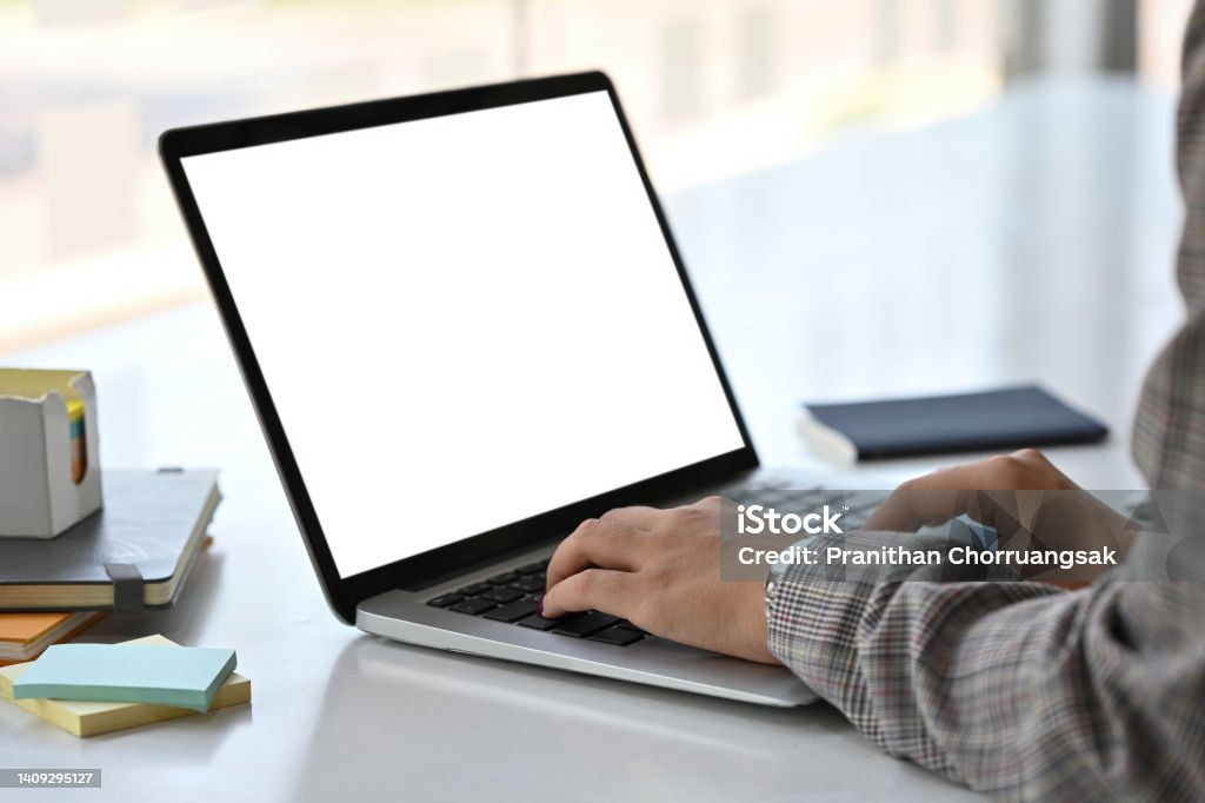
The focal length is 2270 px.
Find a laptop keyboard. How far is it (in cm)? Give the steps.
Pixel: (597, 623)
Edges: (427, 602), (879, 500)
Apparent size = √((879 - 427)² + (602 - 500)²) = 463 px
Real size ≈ 19.4 cm
Depth = focal length × real size / apparent size = 2270 × 19.4 / 463 = 95.1 cm
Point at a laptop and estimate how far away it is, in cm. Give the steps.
Pixel: (467, 357)
Edges: (313, 111), (685, 690)
Apparent size = √((685 - 313)² + (690 - 111)²) = 688 px
Real size ≈ 30.8 cm
Depth = focal length × real size / apparent size = 2270 × 30.8 / 688 = 101.6 cm
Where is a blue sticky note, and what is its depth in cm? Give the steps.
Pixel: (128, 672)
Edges: (12, 685), (232, 670)
Apparent size = √((232 - 12)² + (685 - 670)²) = 221 px
Real size ≈ 8.4 cm
Depth = focal length × real size / apparent size = 2270 × 8.4 / 221 = 86.3 cm
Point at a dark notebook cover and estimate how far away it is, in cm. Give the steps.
Pixel: (954, 424)
Edges: (803, 427), (1099, 422)
Apparent size = √((1099 - 803)² + (427 - 422)²) = 296 px
Real size ≈ 16.6 cm
Depth = focal length × real size / apparent size = 2270 × 16.6 / 296 = 127.3 cm
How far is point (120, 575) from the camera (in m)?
0.94
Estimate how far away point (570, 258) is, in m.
1.10
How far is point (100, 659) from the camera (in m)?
0.88
